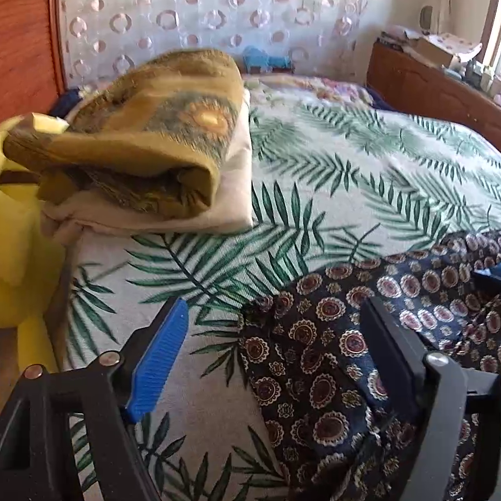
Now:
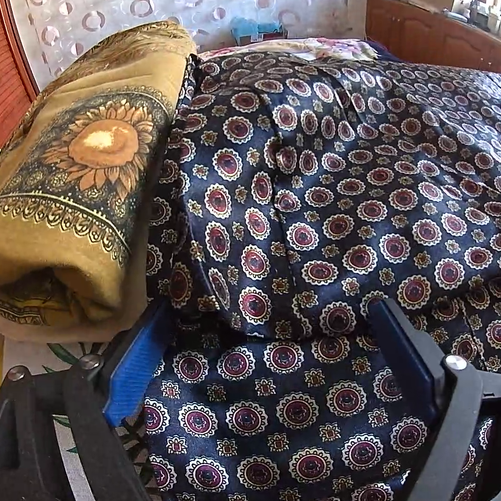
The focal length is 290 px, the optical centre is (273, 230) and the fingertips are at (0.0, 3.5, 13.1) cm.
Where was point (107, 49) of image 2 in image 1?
[175, 61]
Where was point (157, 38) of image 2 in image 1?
[218, 64]
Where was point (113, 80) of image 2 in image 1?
[199, 87]
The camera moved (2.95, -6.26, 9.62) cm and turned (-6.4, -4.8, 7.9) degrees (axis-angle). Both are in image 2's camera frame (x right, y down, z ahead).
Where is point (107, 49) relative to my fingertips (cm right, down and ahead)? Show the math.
Same point in image 1: (175, 61)
Lens distortion: too large to triangulate
Estimated depth ≈ 20.0 cm
Right of the camera ≈ -15.6 cm
Down from the camera ≈ -17.1 cm
Offset = (right, down, depth) − fingertips = (-15.6, -17.1, 20.0) − (0.0, 3.5, 13.1) = (-15.6, -20.6, 6.9) cm
If I closed now, would that point be between the fingertips? no
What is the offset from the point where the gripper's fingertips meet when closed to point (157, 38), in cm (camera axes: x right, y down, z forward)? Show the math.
Same point in image 1: (218, 64)
Lens distortion: too large to triangulate
Estimated depth ≈ 19.9 cm
Right of the camera ≈ -10.3 cm
Down from the camera ≈ -17.0 cm
Offset = (right, down, depth) − fingertips = (-10.3, -17.0, 19.9) − (0.0, 3.5, 13.1) = (-10.3, -20.5, 6.8) cm
If I closed now, would that point be between the fingertips? no
